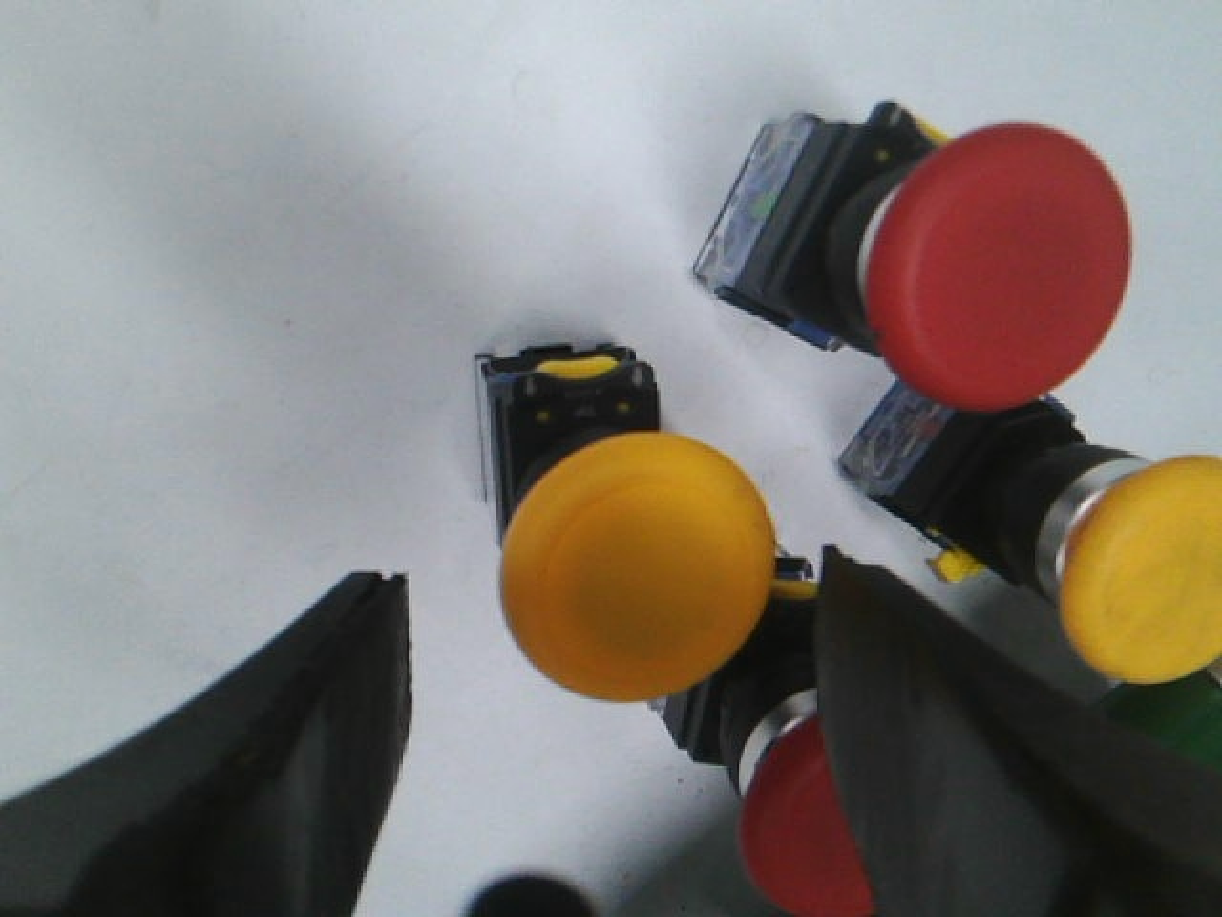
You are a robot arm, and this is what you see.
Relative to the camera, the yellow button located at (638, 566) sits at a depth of 0.126 metres.
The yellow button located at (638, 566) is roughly 0.038 metres across.
